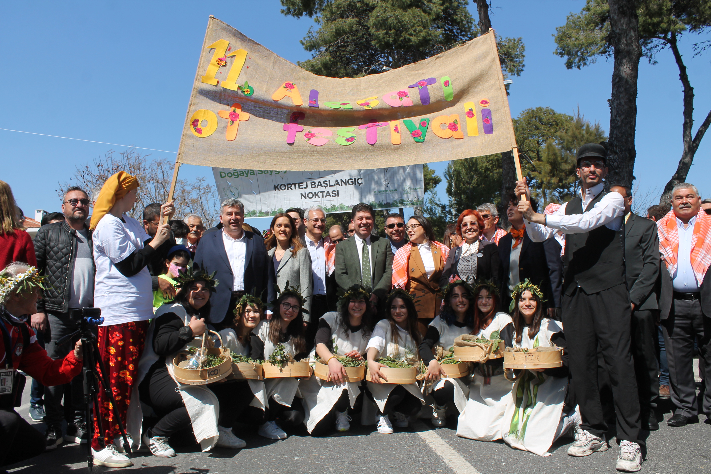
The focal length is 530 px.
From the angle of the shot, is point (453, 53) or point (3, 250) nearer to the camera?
point (3, 250)

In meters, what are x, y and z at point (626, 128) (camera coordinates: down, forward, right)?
(-1.67, 8.09, 4.18)

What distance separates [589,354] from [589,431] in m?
0.57

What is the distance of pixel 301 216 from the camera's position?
22.4 feet

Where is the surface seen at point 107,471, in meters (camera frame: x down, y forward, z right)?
(1.62, 3.62, -1.70)

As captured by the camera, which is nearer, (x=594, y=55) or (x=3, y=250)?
(x=3, y=250)

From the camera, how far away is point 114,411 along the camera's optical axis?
3.57 m

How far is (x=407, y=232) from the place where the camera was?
19.6ft

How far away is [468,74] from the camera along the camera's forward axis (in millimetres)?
5133

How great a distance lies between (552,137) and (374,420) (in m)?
33.8

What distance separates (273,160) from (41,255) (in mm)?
2247

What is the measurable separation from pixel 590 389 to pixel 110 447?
140 inches

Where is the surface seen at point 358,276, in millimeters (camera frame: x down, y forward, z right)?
(420, 5605, 35)

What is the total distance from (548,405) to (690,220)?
2.41 meters

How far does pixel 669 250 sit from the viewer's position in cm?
508

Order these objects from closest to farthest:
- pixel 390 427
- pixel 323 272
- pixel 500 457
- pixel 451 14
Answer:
pixel 500 457, pixel 390 427, pixel 323 272, pixel 451 14

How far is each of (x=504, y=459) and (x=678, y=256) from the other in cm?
273

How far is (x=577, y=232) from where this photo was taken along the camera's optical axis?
3986 mm

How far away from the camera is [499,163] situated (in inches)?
1280

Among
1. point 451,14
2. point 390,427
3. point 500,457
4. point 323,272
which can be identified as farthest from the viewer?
point 451,14

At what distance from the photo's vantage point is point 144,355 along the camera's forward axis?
4.29 m

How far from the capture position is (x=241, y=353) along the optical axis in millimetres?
4746
